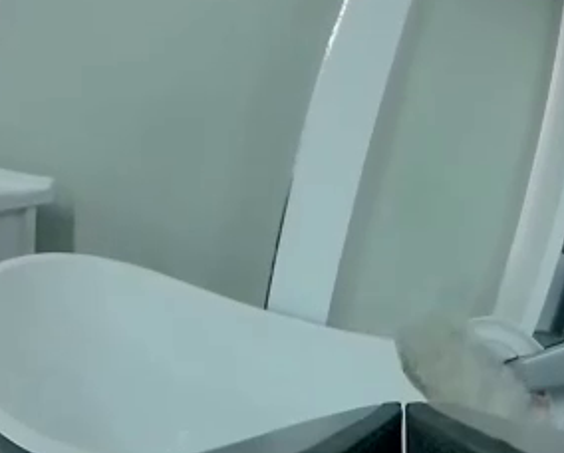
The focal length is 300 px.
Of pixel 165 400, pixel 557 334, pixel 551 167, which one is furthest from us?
pixel 557 334

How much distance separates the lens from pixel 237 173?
1.102m

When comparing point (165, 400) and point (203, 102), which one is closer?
point (165, 400)

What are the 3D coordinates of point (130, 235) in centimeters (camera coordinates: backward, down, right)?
(-114.0, 2.5, -55.9)

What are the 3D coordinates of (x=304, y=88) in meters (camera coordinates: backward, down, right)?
(-1.057, -0.493, 0.059)

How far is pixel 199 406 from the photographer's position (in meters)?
0.587

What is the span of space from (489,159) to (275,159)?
2.836 ft

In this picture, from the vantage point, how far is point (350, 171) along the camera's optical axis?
932 millimetres

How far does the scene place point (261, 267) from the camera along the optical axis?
113.9 cm

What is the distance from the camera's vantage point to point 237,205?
1115 mm

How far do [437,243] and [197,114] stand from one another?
1.027m

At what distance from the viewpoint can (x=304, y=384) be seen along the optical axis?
27.93 inches

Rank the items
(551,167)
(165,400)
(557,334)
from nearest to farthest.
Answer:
(165,400), (551,167), (557,334)

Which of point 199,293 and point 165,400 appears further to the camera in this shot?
point 199,293

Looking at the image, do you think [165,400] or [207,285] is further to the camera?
[207,285]

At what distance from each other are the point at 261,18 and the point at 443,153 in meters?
0.855

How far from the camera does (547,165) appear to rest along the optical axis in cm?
92.1

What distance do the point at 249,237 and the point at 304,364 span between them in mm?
507

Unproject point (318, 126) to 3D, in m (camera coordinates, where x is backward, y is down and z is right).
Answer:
(-0.923, -0.311, 0.101)

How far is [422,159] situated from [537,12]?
0.988 m

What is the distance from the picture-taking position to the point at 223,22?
1.041m

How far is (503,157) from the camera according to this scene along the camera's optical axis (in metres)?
1.020

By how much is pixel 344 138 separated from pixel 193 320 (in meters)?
0.700
